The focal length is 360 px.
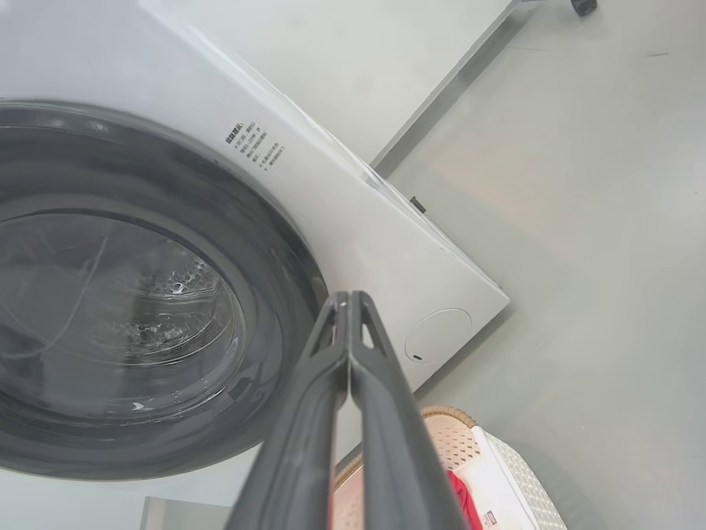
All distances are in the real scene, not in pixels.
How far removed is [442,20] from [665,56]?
1.641ft

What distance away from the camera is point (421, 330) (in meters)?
0.54

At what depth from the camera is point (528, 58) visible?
89.3cm

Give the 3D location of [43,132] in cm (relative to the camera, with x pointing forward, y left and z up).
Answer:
(29.6, 24.6, 10.5)

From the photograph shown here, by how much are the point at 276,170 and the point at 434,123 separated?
0.87 meters

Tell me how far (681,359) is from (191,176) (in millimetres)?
525

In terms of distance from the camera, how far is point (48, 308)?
42.3 cm

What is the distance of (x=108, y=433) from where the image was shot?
47.9cm

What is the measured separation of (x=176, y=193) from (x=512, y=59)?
3.147 feet

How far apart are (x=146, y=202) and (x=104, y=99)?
0.293 ft

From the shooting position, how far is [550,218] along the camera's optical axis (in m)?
0.60

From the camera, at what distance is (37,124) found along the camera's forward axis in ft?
0.96

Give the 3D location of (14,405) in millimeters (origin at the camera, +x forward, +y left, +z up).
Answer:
(430, 414, -172)

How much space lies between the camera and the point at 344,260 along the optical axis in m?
0.45

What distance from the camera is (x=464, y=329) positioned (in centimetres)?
55.9

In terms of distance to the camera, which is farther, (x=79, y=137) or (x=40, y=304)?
(x=40, y=304)

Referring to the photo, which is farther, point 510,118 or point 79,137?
point 510,118

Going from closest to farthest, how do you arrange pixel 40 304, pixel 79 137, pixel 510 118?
1. pixel 79 137
2. pixel 40 304
3. pixel 510 118

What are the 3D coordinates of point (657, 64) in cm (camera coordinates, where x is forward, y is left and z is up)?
(58.2, -49.8, 32.8)

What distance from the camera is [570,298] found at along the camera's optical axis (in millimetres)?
498

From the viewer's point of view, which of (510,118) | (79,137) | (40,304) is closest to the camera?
(79,137)

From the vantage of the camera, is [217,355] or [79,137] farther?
[217,355]

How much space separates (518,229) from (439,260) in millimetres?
243
